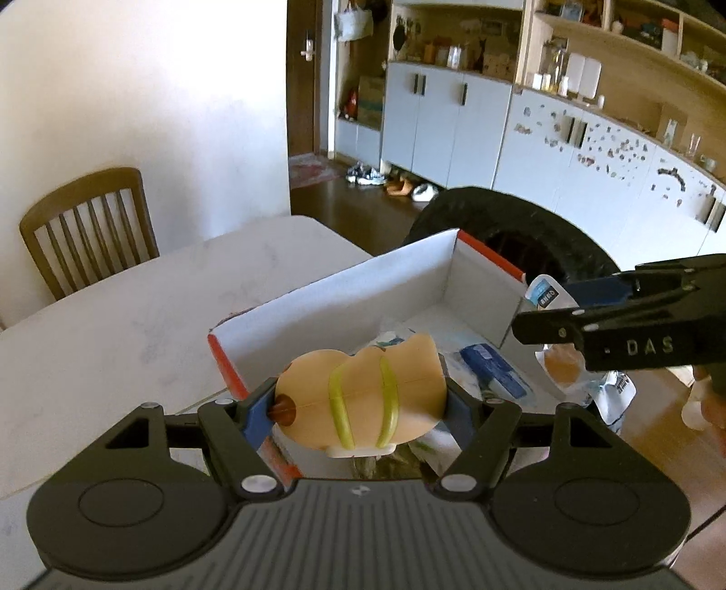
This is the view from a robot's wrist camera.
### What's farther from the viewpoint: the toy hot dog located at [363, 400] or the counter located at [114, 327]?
The counter.

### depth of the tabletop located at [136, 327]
37.5 cm.

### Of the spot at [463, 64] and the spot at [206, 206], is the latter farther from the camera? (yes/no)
No.

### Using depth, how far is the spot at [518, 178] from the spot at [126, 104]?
190.5 cm.

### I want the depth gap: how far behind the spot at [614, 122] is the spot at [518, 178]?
60.1 cm.

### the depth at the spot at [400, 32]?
188.9 cm.

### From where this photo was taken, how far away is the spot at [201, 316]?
39.9 cm.

